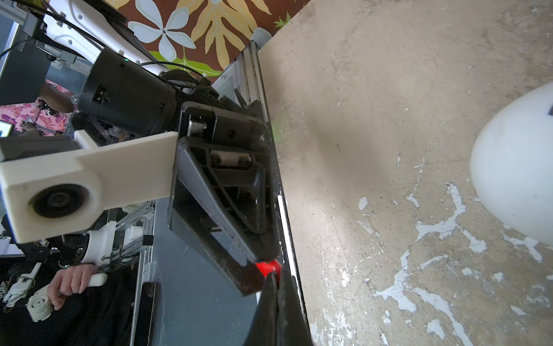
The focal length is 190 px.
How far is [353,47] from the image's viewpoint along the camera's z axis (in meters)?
0.349

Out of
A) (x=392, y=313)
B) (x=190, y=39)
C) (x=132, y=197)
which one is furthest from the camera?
(x=190, y=39)

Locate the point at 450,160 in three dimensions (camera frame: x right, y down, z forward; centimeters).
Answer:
(20.8, -1.4, 23.0)

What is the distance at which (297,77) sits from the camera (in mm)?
415

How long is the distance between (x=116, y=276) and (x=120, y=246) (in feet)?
0.345

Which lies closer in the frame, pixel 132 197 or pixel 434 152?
pixel 132 197

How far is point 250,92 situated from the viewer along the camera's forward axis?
501 mm

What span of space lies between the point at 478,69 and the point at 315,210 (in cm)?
26.5

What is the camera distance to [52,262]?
671mm

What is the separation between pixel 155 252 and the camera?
595 millimetres

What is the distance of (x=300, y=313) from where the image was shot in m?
0.069

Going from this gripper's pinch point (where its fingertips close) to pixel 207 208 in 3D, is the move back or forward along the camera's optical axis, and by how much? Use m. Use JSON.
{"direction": "forward", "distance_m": 0.019}

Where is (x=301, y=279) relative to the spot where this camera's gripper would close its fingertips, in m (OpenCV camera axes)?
(0.040, 0.107, 0.210)

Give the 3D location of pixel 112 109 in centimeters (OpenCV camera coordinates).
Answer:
(-13.3, -4.8, 15.9)

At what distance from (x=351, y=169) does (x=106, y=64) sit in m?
0.298

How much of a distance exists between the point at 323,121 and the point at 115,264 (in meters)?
0.893

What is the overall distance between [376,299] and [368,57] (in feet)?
1.112

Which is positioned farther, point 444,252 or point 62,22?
point 62,22

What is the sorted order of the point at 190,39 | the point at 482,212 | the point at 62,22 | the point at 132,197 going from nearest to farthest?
the point at 132,197, the point at 482,212, the point at 62,22, the point at 190,39

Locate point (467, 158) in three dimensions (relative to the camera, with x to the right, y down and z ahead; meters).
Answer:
(0.220, -0.015, 0.222)

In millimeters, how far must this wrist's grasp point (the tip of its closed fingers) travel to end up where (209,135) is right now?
102

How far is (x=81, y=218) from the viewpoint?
0.110 m

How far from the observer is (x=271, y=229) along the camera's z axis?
110 millimetres

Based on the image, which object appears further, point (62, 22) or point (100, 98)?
point (62, 22)

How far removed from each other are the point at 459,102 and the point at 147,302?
0.765 m

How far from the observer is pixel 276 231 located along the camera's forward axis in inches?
4.34

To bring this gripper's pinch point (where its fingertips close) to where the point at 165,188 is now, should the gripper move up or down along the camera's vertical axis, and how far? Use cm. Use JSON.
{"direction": "up", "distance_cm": 4.0}
